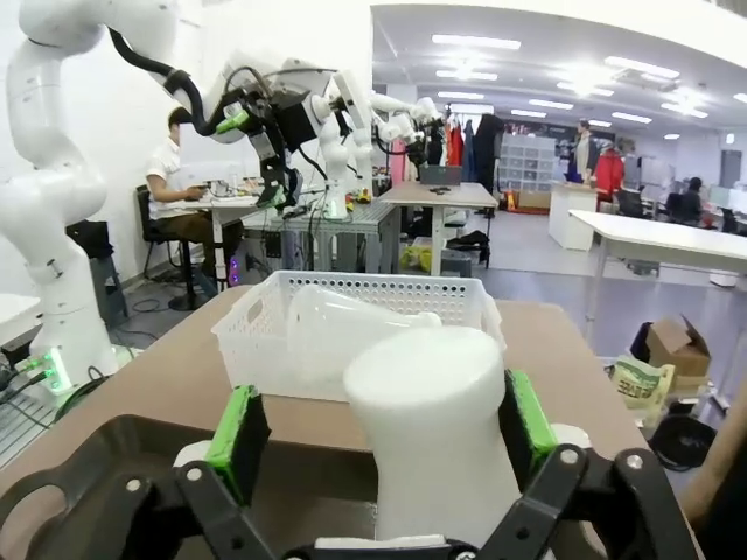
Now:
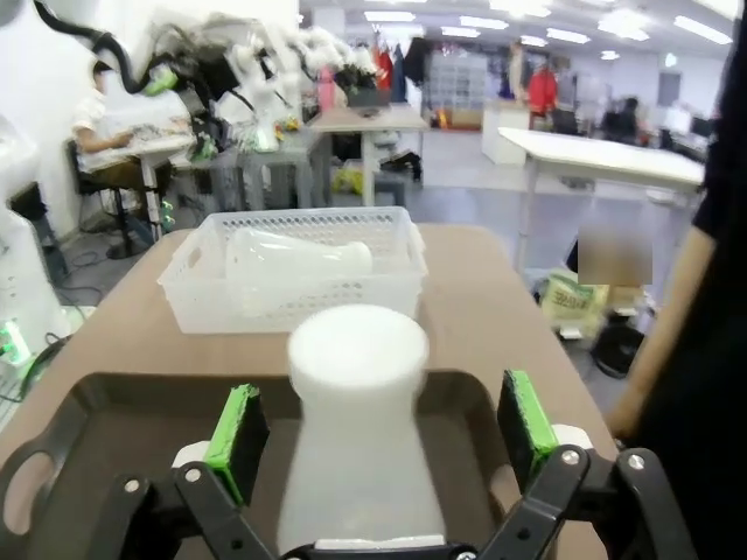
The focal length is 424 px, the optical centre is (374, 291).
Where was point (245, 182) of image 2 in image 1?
[315, 251]
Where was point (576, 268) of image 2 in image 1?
[641, 355]
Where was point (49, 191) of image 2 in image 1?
[117, 234]
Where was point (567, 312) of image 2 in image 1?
[632, 401]
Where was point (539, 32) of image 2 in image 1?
[604, 113]
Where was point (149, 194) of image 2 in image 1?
[218, 251]
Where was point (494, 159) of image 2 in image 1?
[561, 242]
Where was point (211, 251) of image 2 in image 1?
[273, 307]
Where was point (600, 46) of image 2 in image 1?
[663, 126]
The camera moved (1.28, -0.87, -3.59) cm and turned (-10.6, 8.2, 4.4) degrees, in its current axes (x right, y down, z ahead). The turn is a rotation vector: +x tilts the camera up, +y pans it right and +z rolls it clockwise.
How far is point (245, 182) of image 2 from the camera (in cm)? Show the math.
Same point in image 1: (315, 251)
Lens distortion: small
Corrected for the turn = (315, 251) rotated by (10.6, -8.2, -4.4) degrees = (242, 174)
Disparity in y = 174 - 182 = -8 px, too small to triangulate
Depth by eye ≈ 228.5 cm
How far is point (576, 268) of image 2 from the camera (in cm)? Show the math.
Same point in image 1: (641, 355)
Lens distortion: too large to triangulate
Depth by eye ≈ 201.7 cm
